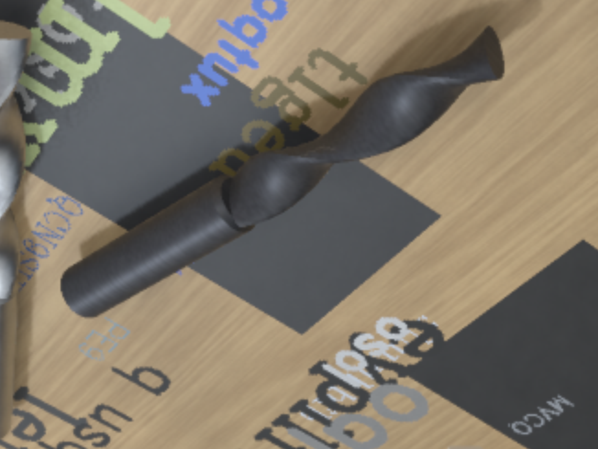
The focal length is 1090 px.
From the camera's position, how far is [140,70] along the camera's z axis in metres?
0.204

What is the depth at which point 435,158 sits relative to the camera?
0.204 m

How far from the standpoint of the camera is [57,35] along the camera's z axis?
20.2cm

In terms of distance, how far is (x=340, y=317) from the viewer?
0.239 metres

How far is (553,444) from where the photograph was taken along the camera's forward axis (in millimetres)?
255

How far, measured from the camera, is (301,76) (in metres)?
0.197

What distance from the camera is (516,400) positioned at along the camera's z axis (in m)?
0.247

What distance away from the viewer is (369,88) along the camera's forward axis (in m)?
0.191
